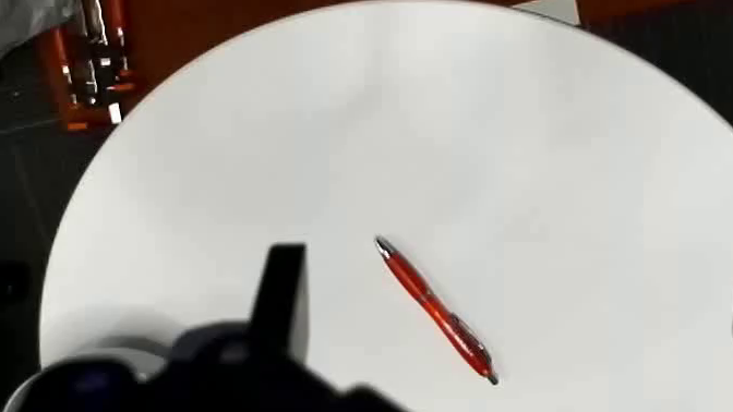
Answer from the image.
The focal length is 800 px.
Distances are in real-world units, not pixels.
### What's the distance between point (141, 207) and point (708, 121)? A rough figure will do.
40cm

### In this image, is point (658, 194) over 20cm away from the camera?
yes

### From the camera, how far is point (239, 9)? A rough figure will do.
131cm

